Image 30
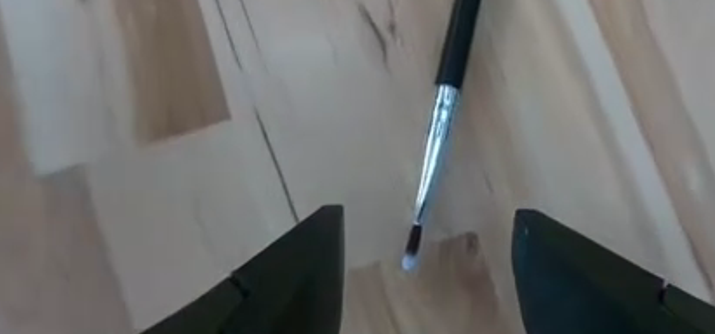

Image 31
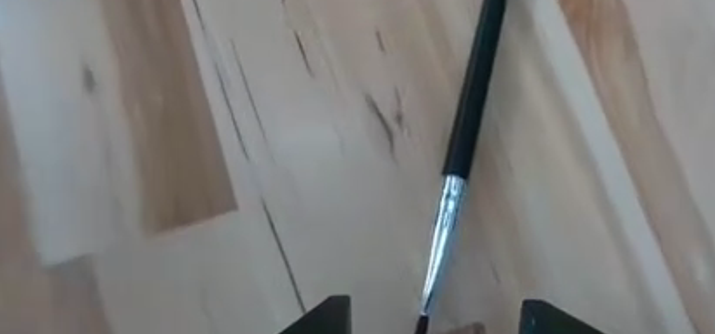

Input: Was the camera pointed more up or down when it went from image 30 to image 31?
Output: Up.
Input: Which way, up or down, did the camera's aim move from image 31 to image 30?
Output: Down.
